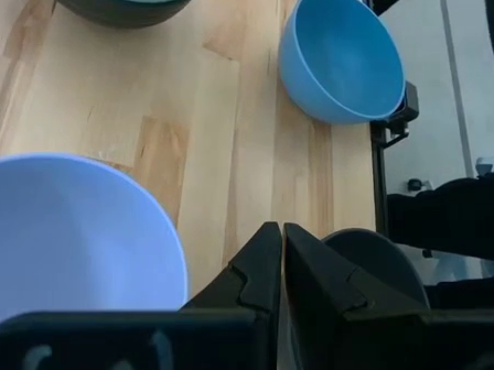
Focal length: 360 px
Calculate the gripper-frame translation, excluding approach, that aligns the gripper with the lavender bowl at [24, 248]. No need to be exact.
Left by 6 inches, then down by 3 inches.
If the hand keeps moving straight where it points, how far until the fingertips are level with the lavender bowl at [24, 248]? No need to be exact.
4 inches.
